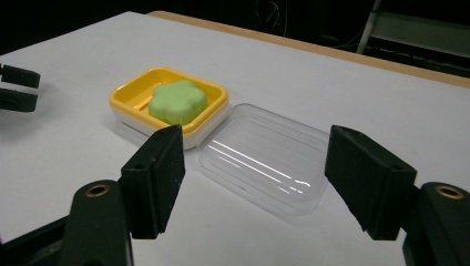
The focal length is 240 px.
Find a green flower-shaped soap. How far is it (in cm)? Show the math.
Position in the image: (179, 102)
Edge pixels: (150, 102), (206, 102)
Size in pixels = 206 - 150 = 56 px
Physical size ≈ 6.1 cm
Depth = focal length · physical size / size in pixels = 240 · 6.1 / 56 = 26.1 cm
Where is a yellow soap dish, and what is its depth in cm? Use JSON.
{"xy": [130, 98], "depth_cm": 30.9}
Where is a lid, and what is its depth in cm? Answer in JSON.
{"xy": [263, 152], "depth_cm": 26.1}
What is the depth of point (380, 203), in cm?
7.0
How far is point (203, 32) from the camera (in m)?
0.507
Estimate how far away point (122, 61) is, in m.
0.425
